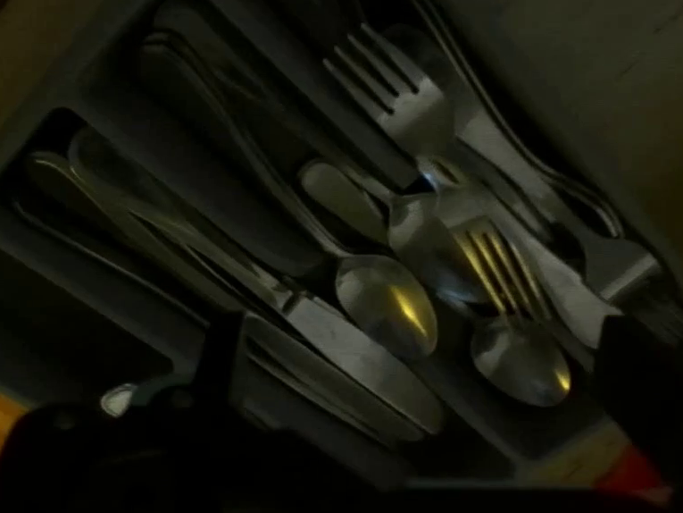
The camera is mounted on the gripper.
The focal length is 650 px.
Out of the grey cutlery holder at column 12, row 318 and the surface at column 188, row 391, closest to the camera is the surface at column 188, row 391.
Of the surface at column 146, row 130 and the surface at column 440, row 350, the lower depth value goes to the surface at column 146, row 130.
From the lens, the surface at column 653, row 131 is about 31.2 centimetres away.
